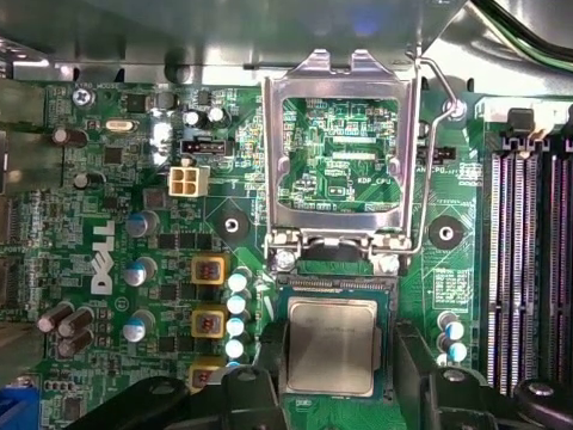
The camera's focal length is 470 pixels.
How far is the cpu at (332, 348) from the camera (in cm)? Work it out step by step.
Actual size ~ 3.3 cm
Opposite edges: (331, 394), (335, 299)
Size in the image = sqrt((335 - 331)**2 + (394 - 299)**2) = 95 px
Distance = focal length * actual size / size in the image = 470 * 3.3 / 95 = 16.3 cm
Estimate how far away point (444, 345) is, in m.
0.161
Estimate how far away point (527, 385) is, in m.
0.104
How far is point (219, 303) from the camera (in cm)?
16.5
